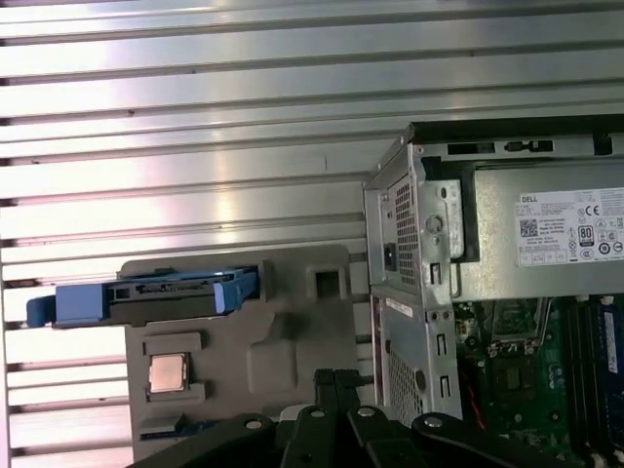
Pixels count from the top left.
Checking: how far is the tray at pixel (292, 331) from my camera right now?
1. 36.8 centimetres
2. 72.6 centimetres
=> 1.
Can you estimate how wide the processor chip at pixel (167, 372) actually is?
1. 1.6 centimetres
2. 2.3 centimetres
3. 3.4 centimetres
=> 3.
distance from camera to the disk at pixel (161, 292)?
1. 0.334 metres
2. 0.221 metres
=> 2.
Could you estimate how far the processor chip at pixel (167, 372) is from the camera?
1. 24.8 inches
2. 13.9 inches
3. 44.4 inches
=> 2.
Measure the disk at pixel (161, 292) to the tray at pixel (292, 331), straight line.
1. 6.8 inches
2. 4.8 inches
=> 1.
